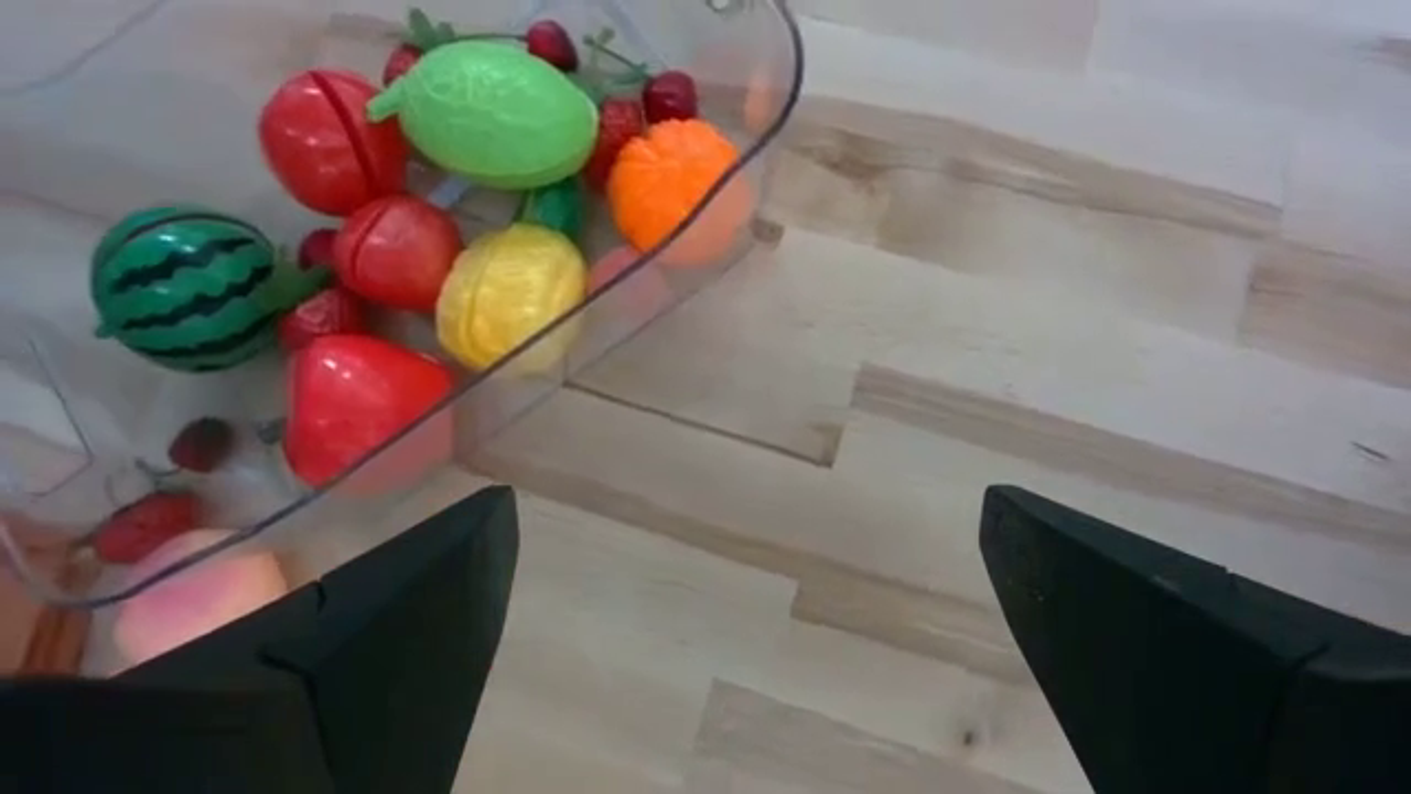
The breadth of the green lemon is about 6.5 centimetres.
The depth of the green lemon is 23.9 centimetres.
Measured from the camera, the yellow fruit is 24.7 centimetres away.
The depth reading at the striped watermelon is 24.8 centimetres.
